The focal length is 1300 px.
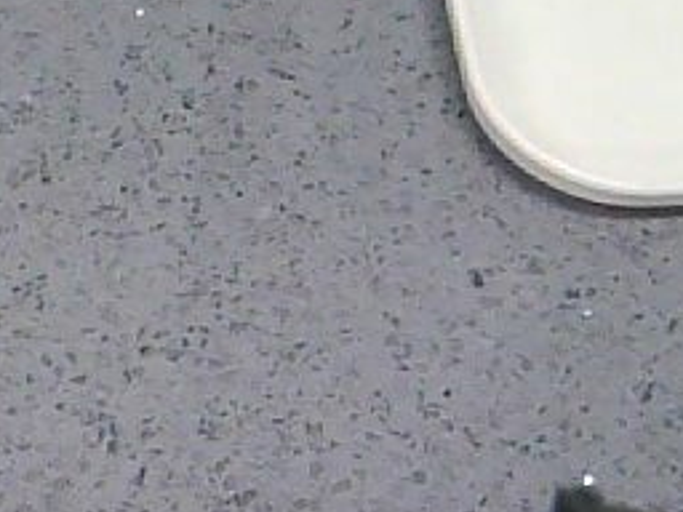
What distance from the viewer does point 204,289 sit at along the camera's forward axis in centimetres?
26.9

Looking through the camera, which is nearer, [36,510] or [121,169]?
[36,510]

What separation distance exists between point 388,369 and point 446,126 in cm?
6.3

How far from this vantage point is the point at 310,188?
0.286m

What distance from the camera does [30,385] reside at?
25.1 centimetres

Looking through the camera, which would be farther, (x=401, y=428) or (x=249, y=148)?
(x=249, y=148)

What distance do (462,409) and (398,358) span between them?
0.64 inches

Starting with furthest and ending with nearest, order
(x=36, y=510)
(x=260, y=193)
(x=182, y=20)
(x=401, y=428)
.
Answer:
(x=182, y=20), (x=260, y=193), (x=401, y=428), (x=36, y=510)

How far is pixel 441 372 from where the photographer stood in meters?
0.269

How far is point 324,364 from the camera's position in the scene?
0.869 ft

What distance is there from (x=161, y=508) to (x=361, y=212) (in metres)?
0.080

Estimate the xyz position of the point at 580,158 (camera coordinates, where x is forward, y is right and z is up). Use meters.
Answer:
(0.298, 0.052, 0.021)

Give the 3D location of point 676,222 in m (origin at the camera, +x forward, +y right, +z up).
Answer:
(0.297, 0.072, 0.007)

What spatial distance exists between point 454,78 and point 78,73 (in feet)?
0.283

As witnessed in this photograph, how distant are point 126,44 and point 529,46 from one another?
0.308ft

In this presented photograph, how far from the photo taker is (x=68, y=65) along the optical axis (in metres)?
0.291

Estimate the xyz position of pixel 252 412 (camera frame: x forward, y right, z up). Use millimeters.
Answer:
(257, -18, -31)

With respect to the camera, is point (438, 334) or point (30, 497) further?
point (438, 334)

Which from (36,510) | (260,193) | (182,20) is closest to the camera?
(36,510)

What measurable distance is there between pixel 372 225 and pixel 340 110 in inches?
1.20

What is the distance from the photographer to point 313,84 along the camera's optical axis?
300 mm

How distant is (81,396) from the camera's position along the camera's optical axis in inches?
9.92

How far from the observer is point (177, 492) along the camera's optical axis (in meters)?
0.246
